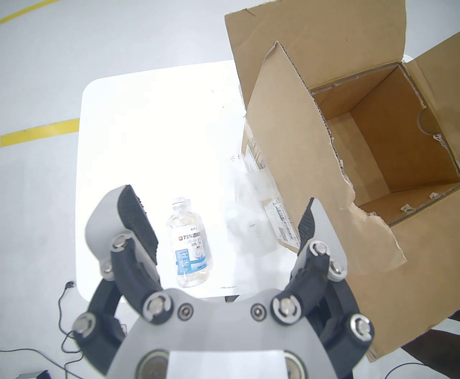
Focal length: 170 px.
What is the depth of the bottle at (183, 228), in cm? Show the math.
True size: about 17.7 cm
Edge pixels: (178, 197), (194, 285)
Apparent size = sqrt((194 - 178)^2 + (285 - 197)^2) = 89 px
Depth = focal length * true size / apparent size = 170 * 17.7 / 89 = 33.8 cm
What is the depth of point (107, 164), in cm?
43.4
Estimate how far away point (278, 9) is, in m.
0.210
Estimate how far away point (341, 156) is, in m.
0.413
